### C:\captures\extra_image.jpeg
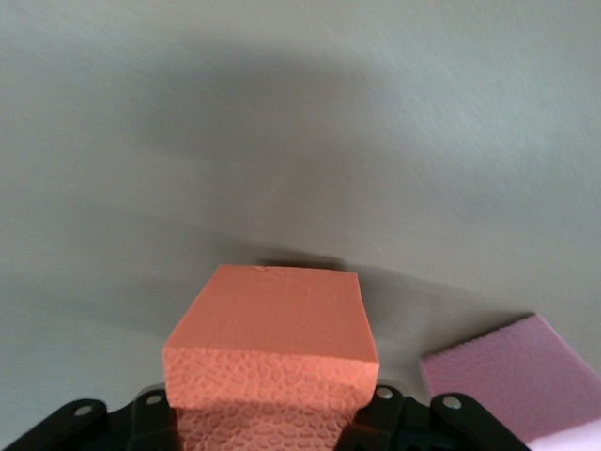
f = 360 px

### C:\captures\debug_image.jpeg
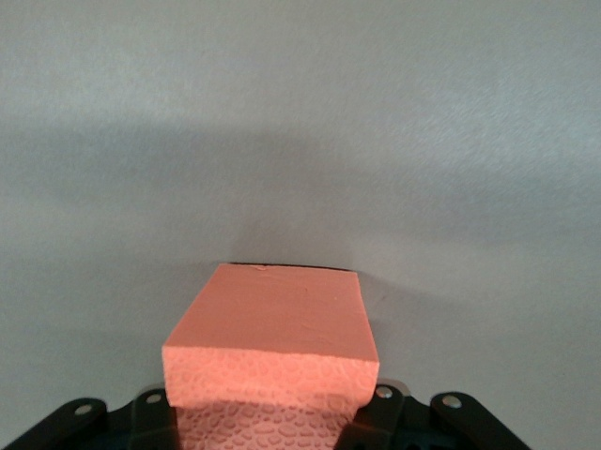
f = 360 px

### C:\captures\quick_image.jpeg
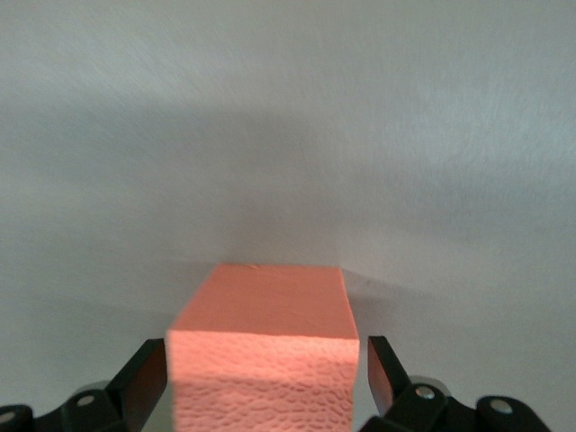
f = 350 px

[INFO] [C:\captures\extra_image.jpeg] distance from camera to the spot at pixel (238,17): 14 cm
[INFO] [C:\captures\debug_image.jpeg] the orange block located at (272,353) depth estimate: 10 cm
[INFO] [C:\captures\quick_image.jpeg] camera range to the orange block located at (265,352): 10 cm
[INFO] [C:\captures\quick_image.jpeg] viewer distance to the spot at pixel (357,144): 15 cm
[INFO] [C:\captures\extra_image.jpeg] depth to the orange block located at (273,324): 11 cm
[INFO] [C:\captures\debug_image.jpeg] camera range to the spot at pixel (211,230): 16 cm
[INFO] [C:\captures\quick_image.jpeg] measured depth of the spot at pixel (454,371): 17 cm
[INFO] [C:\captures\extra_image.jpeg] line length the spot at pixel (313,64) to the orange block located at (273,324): 10 cm
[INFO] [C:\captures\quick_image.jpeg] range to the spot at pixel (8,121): 16 cm
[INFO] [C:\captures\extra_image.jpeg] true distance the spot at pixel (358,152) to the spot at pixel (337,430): 10 cm
